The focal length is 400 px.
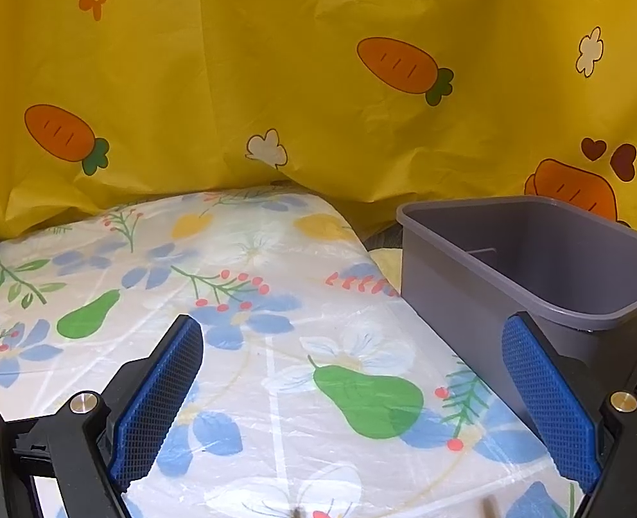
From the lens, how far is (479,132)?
60.5 cm

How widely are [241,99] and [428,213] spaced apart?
286 mm

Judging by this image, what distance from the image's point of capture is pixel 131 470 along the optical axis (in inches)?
2.50

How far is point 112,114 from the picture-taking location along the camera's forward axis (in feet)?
1.703

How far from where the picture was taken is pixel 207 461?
0.725 ft

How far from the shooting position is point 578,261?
0.382 meters

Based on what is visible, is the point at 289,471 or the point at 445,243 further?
the point at 445,243

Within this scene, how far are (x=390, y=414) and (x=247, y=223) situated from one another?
0.319 m

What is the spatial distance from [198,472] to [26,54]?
61.9cm

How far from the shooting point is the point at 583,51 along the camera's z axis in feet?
1.265

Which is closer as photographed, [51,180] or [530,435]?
[530,435]

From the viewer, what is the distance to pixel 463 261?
0.847 ft

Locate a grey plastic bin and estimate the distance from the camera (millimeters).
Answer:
(455,284), 281 millimeters

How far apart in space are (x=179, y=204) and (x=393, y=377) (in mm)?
420

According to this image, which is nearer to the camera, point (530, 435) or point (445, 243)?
point (530, 435)

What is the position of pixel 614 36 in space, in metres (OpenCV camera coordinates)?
(0.364, -0.266, 0.328)

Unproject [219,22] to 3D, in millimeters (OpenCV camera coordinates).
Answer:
(-129, -289, 419)

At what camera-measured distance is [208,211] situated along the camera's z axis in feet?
1.759
